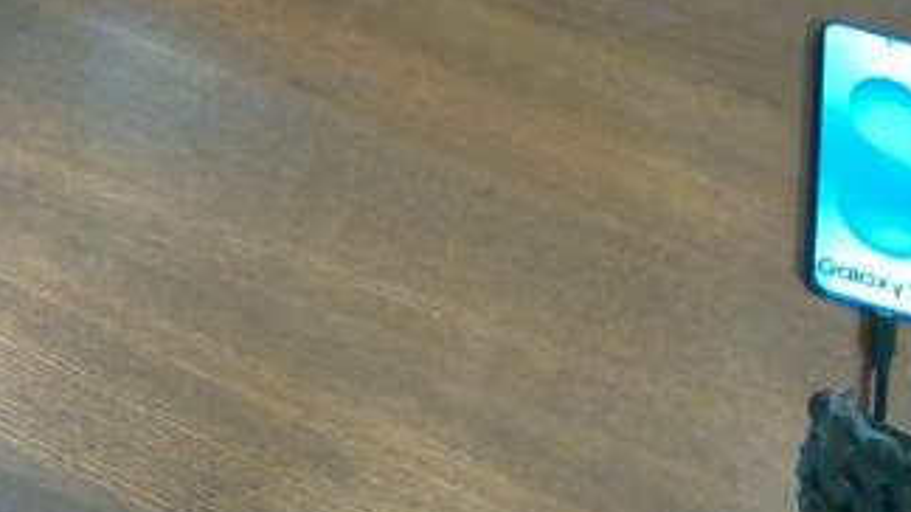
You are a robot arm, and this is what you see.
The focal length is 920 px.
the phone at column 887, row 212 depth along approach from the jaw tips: 31.3 centimeters.
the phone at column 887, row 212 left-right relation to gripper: Right.
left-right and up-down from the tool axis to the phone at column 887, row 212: Right by 24.9 centimeters; down by 15.5 centimeters.
